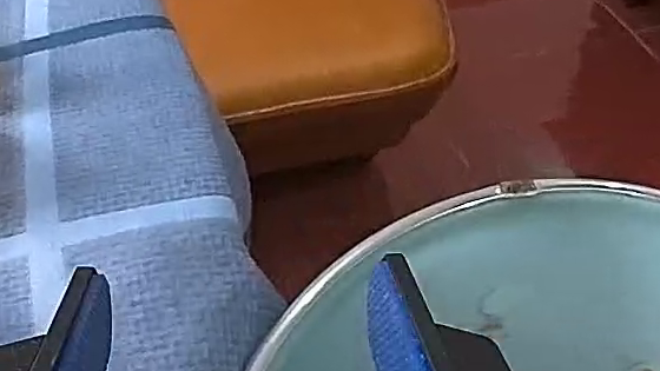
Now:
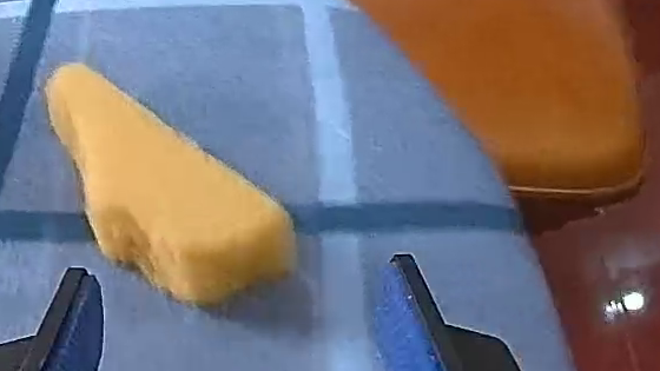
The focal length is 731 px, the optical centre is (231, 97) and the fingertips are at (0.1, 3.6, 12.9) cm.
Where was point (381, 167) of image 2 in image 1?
[66, 12]
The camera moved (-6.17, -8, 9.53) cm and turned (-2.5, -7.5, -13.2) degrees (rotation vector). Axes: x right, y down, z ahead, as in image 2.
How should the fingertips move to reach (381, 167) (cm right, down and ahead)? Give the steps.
Match in image 1: (66, 12)
Lens distortion: small
Corrected for the turn = (66, 12) rotated by (2.5, 7.5, 13.2) degrees = (190, -43)
Parallax in y = -43 - 167 = -210 px
Pixels from centre = -43 - 97 = -140 px
Depth = (focal length * move down - pixels from centre * move ahead) / parallax = (731 * (-8) - (-140) * 9.53) / (-210) = (-5848 - (-1334.2)) / (-210) = -4513.8 / (-210) = 21.5 cm
Right of the camera = (x - centre x) * depth / focal length = (381 - 231) * 21.5 / 731 = 4.4 cm
Down from the camera = (y - centre y) * depth / focal length = (167 - 97) * 21.5 / 731 = 2.1 cm
From the fingertips = (right, down, depth) - fingertips = (4.4, 2.1, 21.5) - (0.1, 3.6, 12.9) = (4.3, -1.5, 8.6) cm
Between the fingers? no
